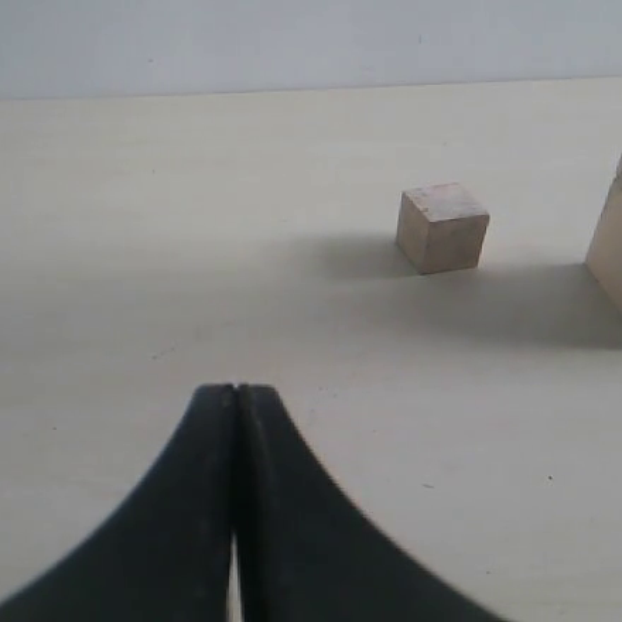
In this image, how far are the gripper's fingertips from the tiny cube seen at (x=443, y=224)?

About 0.324 m

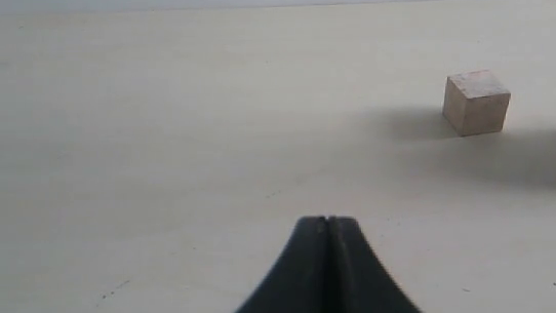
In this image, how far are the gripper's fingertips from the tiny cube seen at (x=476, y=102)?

About 0.325 m

